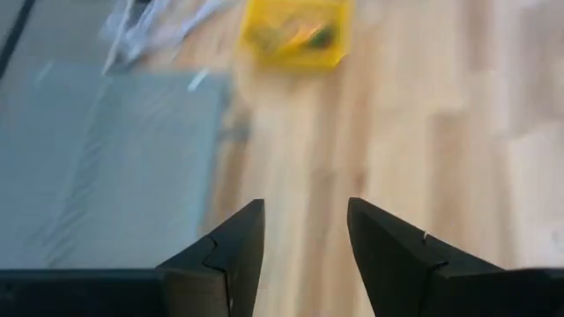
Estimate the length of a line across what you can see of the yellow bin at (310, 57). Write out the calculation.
Physical size ~ 15.6 cm
Opposite edges: (240, 34), (348, 34)
Size in pixels = 348 - 240 = 108 px
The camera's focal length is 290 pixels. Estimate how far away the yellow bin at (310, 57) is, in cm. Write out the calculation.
Distance from the camera = focal length * physical size / size in pixels = 290 * 15.6 / 108 = 41.9 cm
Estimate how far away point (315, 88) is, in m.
0.440
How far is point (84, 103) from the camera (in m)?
0.285
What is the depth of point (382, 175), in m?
0.399
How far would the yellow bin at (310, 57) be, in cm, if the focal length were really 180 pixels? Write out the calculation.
Distance from the camera = focal length * physical size / size in pixels = 180 * 15.6 / 108 = 26.0 cm
